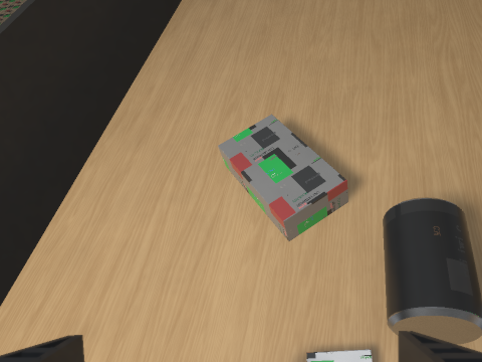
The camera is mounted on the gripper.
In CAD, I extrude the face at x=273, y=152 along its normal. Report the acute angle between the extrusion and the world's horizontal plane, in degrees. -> About 90°.
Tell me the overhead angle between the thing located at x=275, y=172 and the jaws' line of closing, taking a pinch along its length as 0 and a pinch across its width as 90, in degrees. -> About 58°.
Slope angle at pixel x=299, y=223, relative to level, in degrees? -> About 90°.
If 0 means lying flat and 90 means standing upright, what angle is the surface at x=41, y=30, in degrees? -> About 90°.
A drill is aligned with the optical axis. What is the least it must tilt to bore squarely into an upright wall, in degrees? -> About 48°.
